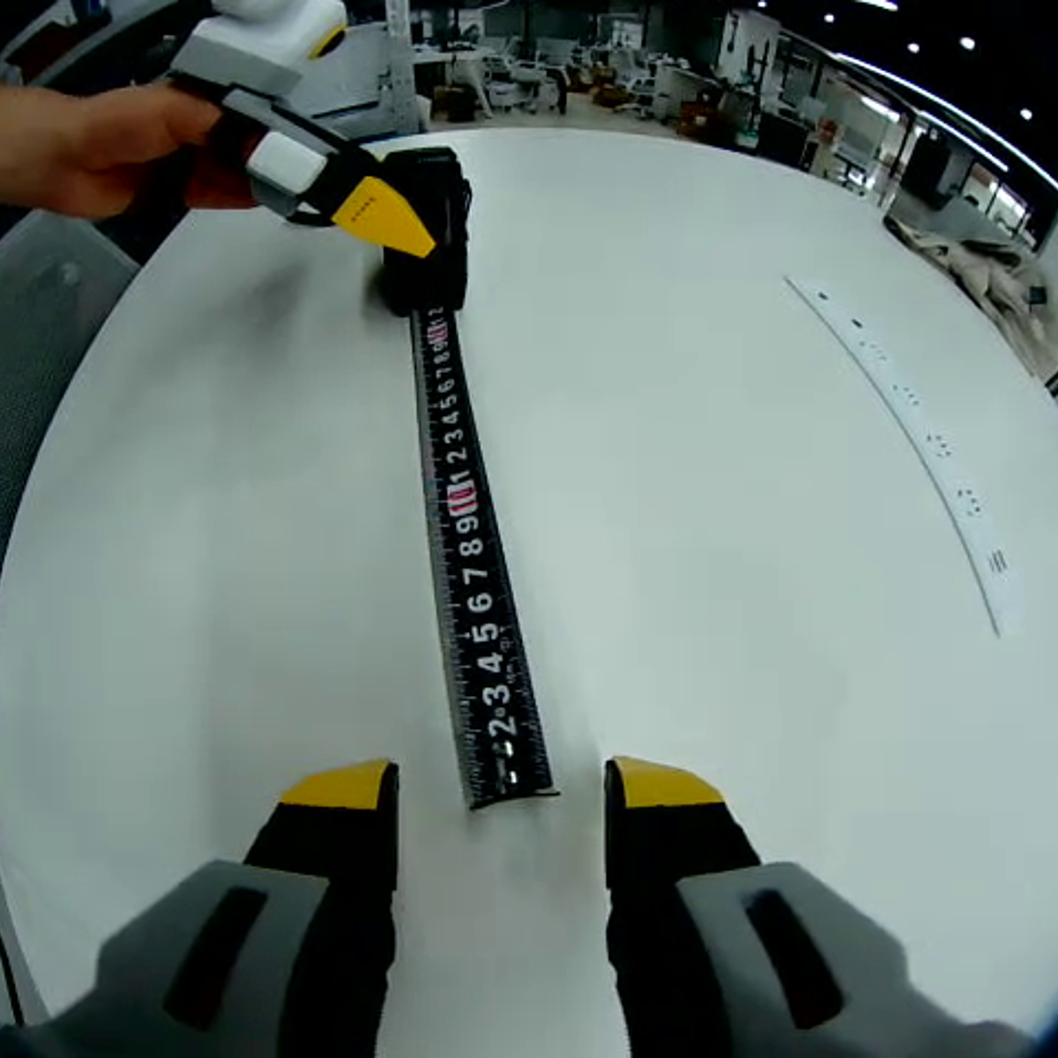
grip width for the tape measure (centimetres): 2.5
